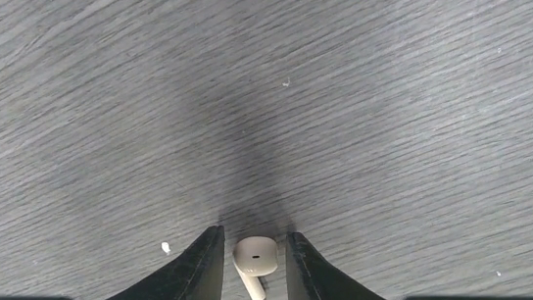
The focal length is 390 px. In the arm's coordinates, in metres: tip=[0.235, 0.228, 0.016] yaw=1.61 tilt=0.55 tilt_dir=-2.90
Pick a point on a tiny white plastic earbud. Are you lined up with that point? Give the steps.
Tiny white plastic earbud: at (256, 251)
Where the gripper would land: (253, 231)
Offset right in the picture ≈ 0.002 m
Offset up in the picture ≈ -0.007 m
Picture right, in the arm's axes = (cos(yaw), sin(yaw)) = (cos(1.61), sin(1.61)) = (-0.039, 0.999)
Picture up, in the arm's axes = (-sin(yaw), cos(yaw)) = (-0.999, -0.039)
Move = offset right · picture right + offset up · picture up = 0.002 · (-0.039, 0.999) + (-0.007) · (-0.999, -0.039) = (0.007, 0.002) m
Target = tip + move = (0.235, 0.228) + (0.007, 0.002) = (0.242, 0.230) m
Distance to move = √(0.007² + 0.002²) = 0.007 m
Lined up (within 0.02 m)? 0.007 < 0.02, so yes
